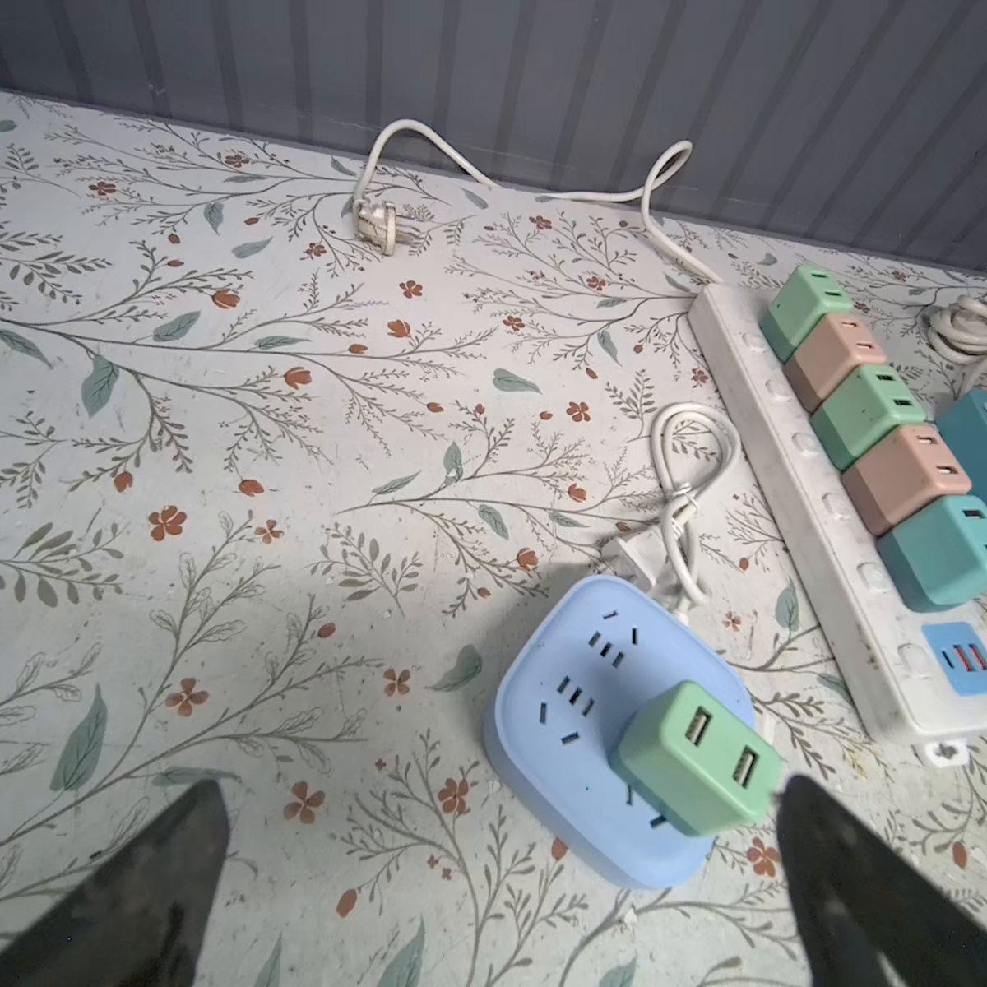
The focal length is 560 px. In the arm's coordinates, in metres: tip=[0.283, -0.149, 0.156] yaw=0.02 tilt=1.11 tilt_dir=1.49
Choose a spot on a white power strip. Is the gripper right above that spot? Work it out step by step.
White power strip: pixel (924, 704)
Going straight down, the gripper lands at: (419, 880)
Gap right in the picture ≈ 0.225 m
Gap up in the picture ≈ 0.063 m
Picture right, in the arm's axes = (cos(yaw), sin(yaw)) = (cos(0.02), sin(0.02)) = (1.000, 0.020)
Picture up, in the arm's axes = (-sin(yaw), cos(yaw)) = (-0.020, 1.000)
Move = gap right × picture right + gap up × picture up = 0.225 × (1.000, 0.020) + 0.063 × (-0.020, 1.000) = (0.224, 0.068) m
New position = tip + move = (0.283, -0.149) + (0.224, 0.068) = (0.507, -0.081) m
Distance to move = √(0.224² + 0.068²) = 0.234 m
Lined up (within 0.02 m)? 0.234 ≥ 0.02, so no
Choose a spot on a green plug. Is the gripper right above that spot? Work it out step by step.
Green plug: pixel (689, 755)
Going straight down, the gripper lands at: (419, 880)
Gap right in the picture ≈ 0.079 m
Gap up in the picture ≈ 0.027 m
Picture right, in the arm's axes = (cos(yaw), sin(yaw)) = (cos(0.02), sin(0.02)) = (1.000, 0.020)
Picture up, in the arm's axes = (-sin(yaw), cos(yaw)) = (-0.020, 1.000)
Move = gap right × picture right + gap up × picture up = 0.079 × (1.000, 0.020) + 0.027 × (-0.020, 1.000) = (0.078, 0.029) m
New position = tip + move = (0.283, -0.149) + (0.078, 0.029) = (0.361, -0.120) m
Distance to move = √(0.078² + 0.029²) = 0.083 m
Lined up (within 0.02 m)? 0.083 ≥ 0.02, so no
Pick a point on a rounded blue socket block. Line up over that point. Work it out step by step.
Rounded blue socket block: pixel (585, 660)
Going straight down, the gripper lands at: (419, 880)
Gap right in the picture ≈ 0.062 m
Gap up in the picture ≈ 0.073 m
Picture right, in the arm's axes = (cos(yaw), sin(yaw)) = (cos(0.02), sin(0.02)) = (1.000, 0.020)
Picture up, in the arm's axes = (-sin(yaw), cos(yaw)) = (-0.020, 1.000)
Move = gap right × picture right + gap up × picture up = 0.062 × (1.000, 0.020) + 0.073 × (-0.020, 1.000) = (0.061, 0.074) m
New position = tip + move = (0.283, -0.149) + (0.061, 0.074) = (0.344, -0.075) m
Distance to move = √(0.061² + 0.074²) = 0.096 m
Lined up to begin with (within 0.02 m)? 0.096 ≥ 0.02, so no
